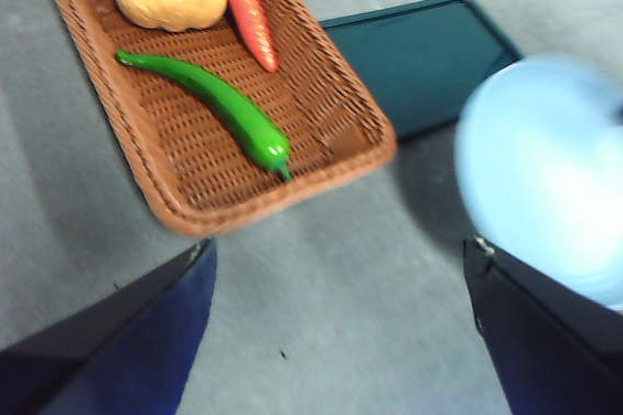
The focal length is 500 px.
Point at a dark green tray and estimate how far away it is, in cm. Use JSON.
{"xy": [420, 55], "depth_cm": 55.2}
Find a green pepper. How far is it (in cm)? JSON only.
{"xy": [261, 139], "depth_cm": 38.7}
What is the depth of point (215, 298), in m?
0.355
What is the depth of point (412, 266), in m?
0.412
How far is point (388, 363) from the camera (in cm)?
36.4
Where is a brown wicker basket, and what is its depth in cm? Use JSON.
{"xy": [203, 188], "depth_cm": 38.4}
